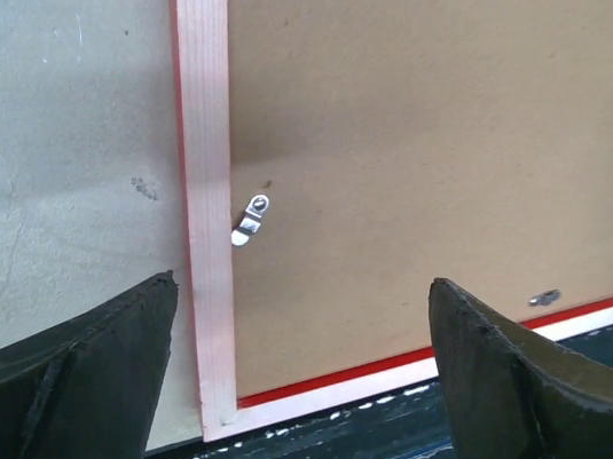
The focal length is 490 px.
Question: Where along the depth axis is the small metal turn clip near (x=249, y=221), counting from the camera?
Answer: 211 millimeters

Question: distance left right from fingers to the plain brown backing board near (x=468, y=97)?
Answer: Right 73 millimeters

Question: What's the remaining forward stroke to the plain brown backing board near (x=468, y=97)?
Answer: 109 millimeters

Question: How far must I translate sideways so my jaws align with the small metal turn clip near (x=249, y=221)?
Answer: Left 26 millimeters

